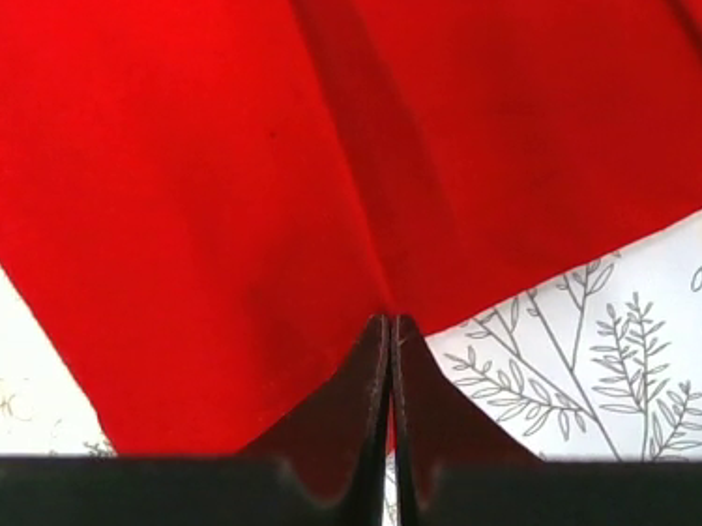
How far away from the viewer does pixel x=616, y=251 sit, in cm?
17.1cm.
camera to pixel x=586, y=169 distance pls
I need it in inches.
6.4in.
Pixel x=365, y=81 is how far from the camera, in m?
0.165m.
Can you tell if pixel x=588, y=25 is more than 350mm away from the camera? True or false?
False.
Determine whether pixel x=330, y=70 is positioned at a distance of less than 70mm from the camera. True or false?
False.
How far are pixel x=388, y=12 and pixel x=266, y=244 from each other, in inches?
2.4in.
